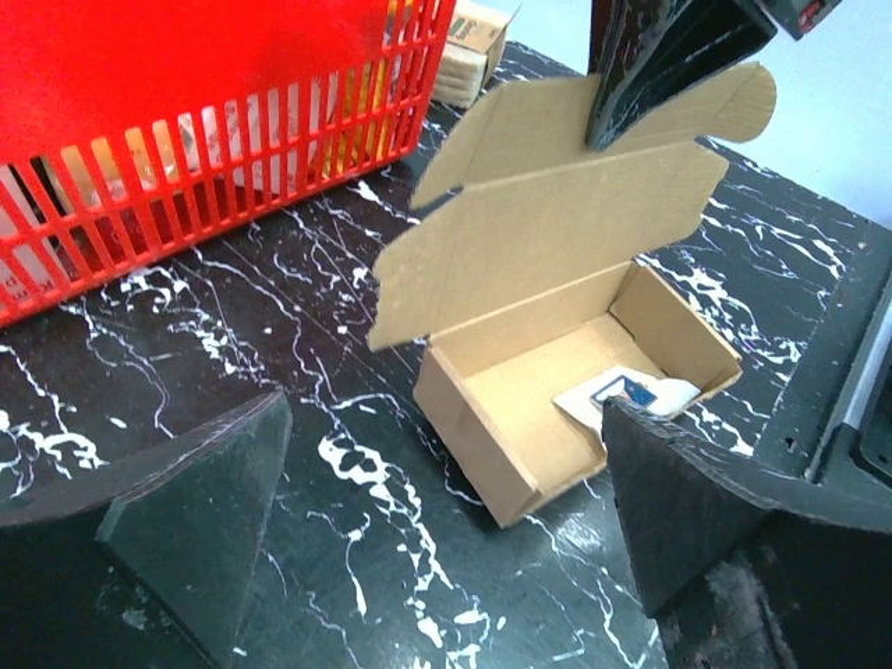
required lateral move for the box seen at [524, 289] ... Right.
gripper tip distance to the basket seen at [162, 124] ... 268 mm.
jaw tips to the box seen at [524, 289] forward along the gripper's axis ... 144 mm.
